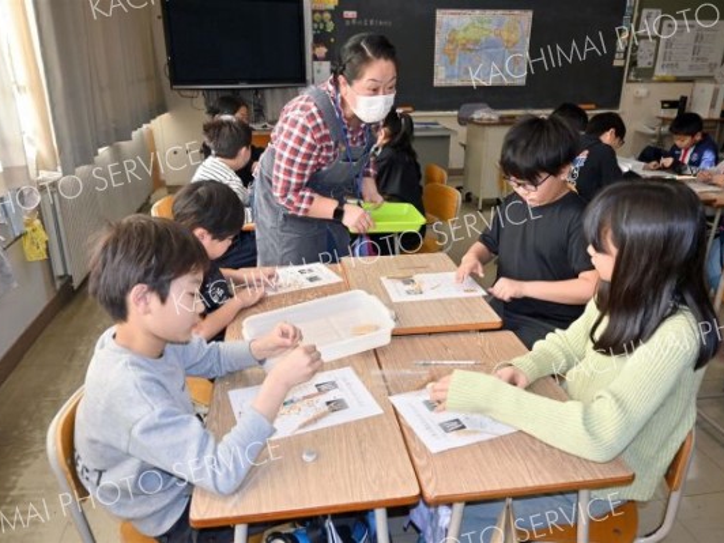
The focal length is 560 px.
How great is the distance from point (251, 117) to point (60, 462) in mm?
5025

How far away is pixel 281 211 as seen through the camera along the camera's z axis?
6.74 feet

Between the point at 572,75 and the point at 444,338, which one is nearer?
the point at 444,338

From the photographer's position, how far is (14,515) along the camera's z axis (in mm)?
1886

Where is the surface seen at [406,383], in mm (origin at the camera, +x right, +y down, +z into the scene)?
(102, 257, 1292)

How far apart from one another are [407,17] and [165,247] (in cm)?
516

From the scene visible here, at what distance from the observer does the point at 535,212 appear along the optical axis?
1.86 m

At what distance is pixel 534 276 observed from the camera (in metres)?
1.89

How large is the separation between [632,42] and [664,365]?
237 inches

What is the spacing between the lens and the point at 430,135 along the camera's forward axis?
508cm

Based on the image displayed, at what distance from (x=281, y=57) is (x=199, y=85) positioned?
32.4 inches

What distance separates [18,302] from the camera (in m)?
2.81

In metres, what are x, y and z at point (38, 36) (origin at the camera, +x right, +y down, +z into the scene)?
(-1.65, -1.20, 2.88)

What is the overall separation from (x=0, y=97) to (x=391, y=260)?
1.84 meters

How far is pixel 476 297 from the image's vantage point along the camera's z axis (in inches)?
68.6

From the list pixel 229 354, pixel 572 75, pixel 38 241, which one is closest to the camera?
pixel 229 354

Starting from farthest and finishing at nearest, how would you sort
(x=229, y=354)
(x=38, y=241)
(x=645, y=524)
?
(x=38, y=241)
(x=645, y=524)
(x=229, y=354)

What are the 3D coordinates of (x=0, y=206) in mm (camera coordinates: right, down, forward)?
(-1648, -298, 2575)

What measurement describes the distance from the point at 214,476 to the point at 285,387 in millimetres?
200

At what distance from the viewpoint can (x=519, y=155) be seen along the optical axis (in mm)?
1724

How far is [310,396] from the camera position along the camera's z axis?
48.5 inches

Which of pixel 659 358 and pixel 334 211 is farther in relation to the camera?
pixel 334 211

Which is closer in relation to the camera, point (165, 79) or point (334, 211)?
point (334, 211)
